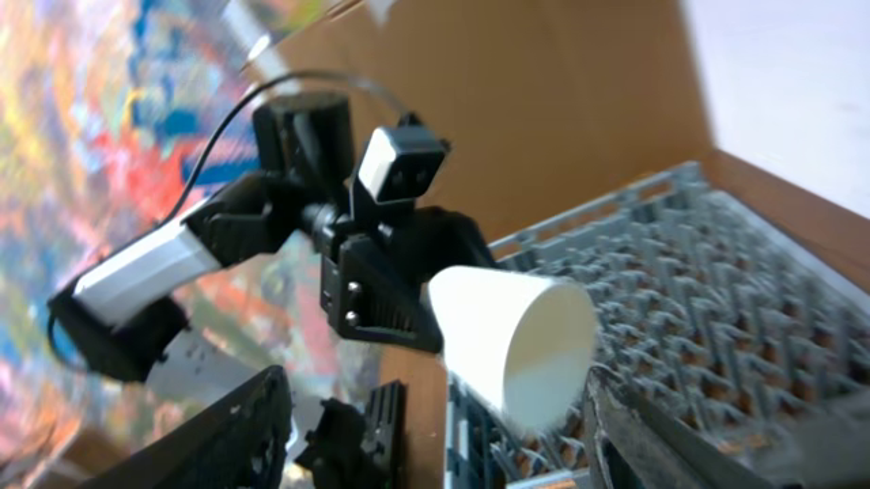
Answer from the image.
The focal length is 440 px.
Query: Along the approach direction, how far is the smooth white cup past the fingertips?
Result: around 9.5 cm
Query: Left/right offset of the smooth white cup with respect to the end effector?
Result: right 3.9 cm
